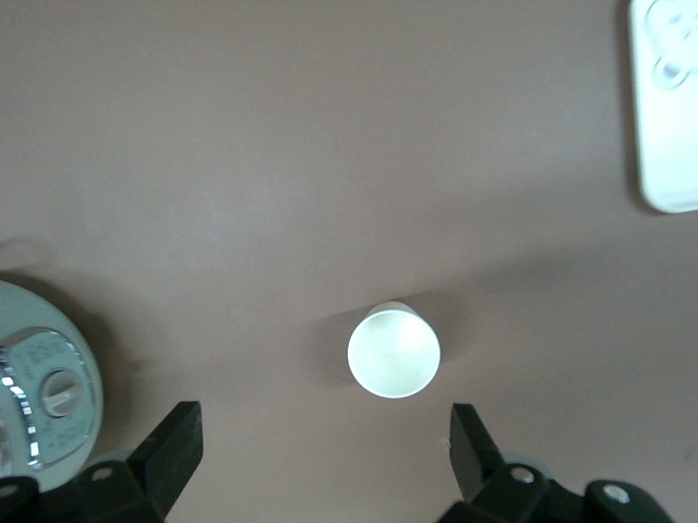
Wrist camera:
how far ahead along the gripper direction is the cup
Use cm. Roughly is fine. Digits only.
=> 20
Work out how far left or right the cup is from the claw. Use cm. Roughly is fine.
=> 4 right
